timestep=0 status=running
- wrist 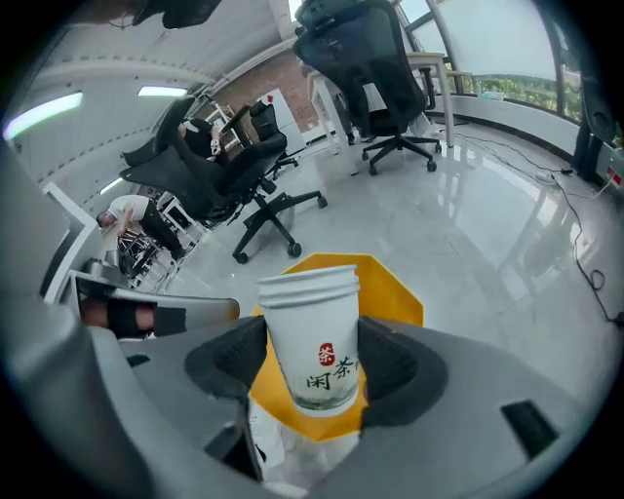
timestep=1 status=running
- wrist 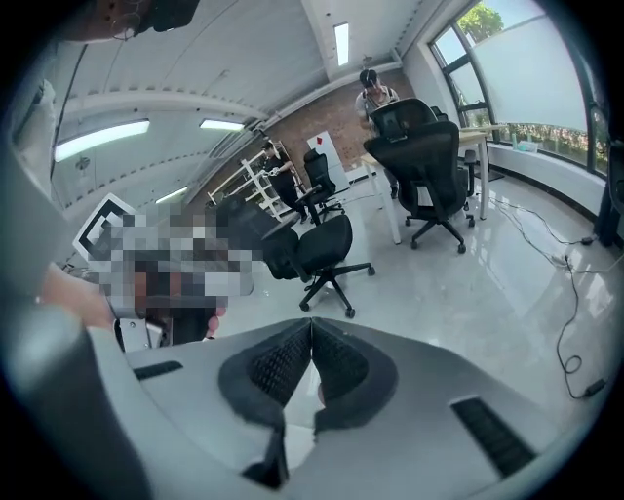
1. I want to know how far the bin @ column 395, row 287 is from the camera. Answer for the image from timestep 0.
158 mm
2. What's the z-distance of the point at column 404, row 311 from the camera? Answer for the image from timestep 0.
151 mm
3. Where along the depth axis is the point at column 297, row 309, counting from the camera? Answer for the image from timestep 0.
73 mm
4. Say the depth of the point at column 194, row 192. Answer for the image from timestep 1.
4697 mm
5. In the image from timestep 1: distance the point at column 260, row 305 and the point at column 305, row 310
612 mm
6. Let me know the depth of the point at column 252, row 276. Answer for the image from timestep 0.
738 mm
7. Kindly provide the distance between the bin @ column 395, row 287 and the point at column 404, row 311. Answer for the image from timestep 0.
33 mm
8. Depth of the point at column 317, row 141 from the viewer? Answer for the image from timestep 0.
3248 mm
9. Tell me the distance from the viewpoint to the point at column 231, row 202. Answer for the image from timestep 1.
1054 mm
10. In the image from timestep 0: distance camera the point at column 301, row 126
3040 mm
